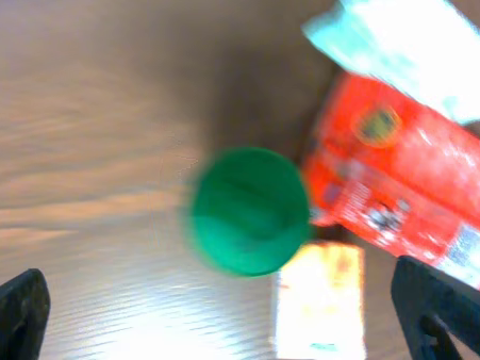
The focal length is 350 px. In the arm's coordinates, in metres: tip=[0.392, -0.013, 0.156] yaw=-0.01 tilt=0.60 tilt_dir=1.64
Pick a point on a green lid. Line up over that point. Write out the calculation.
Green lid: at (251, 230)
Going straight down, the gripper lands at: (220, 263)
Gap right in the picture ≈ 0.016 m
Gap up in the picture ≈ 0.016 m
Picture right, in the arm's axes = (cos(yaw), sin(yaw)) = (cos(-0.01), sin(-0.01)) = (1.000, -0.010)
Picture up, in the arm's axes = (-sin(yaw), cos(yaw)) = (0.010, 1.000)
Move = gap right × picture right + gap up × picture up = 0.016 × (1.000, -0.010) + 0.016 × (0.010, 1.000) = (0.016, 0.016) m
New position = tip + move = (0.392, -0.013) + (0.016, 0.016) = (0.408, 0.003) m
Distance to move = √(0.016² + 0.016²) = 0.023 m
Already lined up (within 0.02 m)? 0.023 ≥ 0.02, so no
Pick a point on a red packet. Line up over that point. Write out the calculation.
Red packet: at (443, 200)
Going straight down, the gripper lands at: (220, 263)
Gap right in the picture ≈ 0.140 m
Gap up in the picture ≈ 0.034 m
Picture right, in the arm's axes = (cos(yaw), sin(yaw)) = (cos(-0.01), sin(-0.01)) = (1.000, -0.010)
Picture up, in the arm's axes = (-sin(yaw), cos(yaw)) = (0.010, 1.000)
Move = gap right × picture right + gap up × picture up = 0.140 × (1.000, -0.010) + 0.034 × (0.010, 1.000) = (0.140, 0.033) m
New position = tip + move = (0.392, -0.013) + (0.140, 0.033) = (0.532, 0.020) m
Distance to move = √(0.140² + 0.033²) = 0.144 m
Already lined up (within 0.02 m)? 0.144 ≥ 0.02, so no
